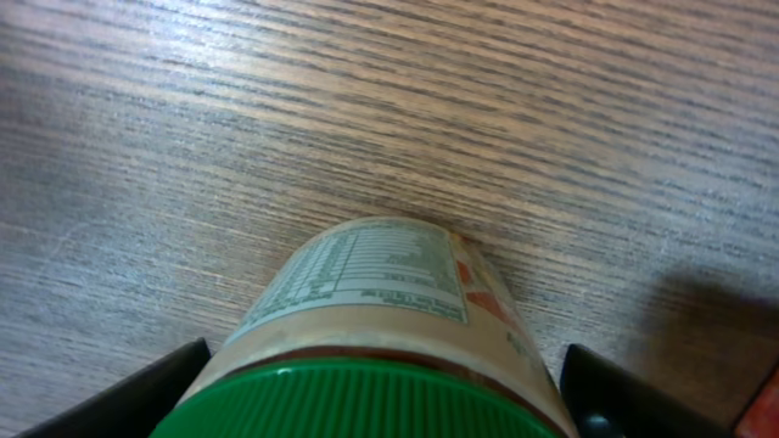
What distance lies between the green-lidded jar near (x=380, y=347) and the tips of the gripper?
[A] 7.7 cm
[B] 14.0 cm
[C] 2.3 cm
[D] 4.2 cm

[D] 4.2 cm

